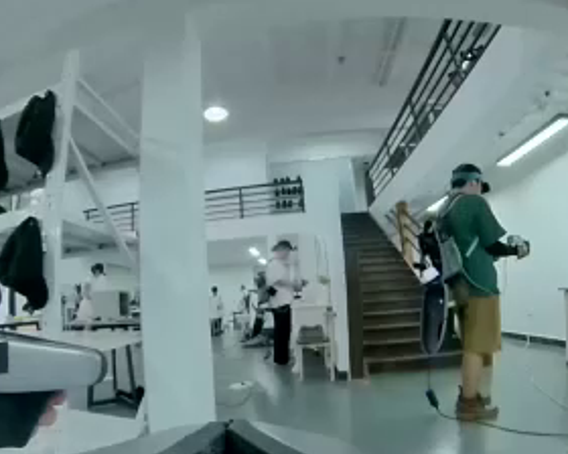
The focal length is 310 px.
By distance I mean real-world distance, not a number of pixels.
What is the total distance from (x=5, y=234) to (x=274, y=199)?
19.046ft

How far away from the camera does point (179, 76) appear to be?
130.4cm

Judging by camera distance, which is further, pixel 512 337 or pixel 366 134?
pixel 366 134

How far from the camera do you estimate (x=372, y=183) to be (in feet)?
21.391

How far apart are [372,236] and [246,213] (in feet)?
8.408

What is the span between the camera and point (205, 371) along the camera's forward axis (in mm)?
1155

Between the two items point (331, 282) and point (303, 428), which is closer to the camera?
point (303, 428)

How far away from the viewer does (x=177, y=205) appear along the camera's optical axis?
1167 millimetres

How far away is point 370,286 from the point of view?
13.357 ft

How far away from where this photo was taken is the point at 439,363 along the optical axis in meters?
2.835

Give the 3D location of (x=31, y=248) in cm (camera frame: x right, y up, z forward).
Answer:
(-65.2, -3.8, 63.8)

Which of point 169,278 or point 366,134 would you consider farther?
point 366,134

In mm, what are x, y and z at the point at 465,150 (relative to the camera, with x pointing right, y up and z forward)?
(2203, 952, 3543)

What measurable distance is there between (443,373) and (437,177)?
2.805 meters

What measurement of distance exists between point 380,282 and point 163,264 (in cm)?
357.8

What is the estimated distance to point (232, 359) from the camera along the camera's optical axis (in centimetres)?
361.3

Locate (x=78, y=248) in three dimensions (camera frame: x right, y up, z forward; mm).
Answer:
(-989, -82, 1279)

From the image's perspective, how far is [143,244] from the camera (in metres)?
1.131

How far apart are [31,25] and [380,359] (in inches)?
151.76

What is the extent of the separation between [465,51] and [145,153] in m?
3.507

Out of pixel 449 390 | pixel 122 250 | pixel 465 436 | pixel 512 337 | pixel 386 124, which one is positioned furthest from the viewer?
pixel 386 124

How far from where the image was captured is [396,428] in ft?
5.272

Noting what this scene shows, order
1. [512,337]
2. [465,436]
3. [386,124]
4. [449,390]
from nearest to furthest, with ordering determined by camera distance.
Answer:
[465,436] < [449,390] < [512,337] < [386,124]
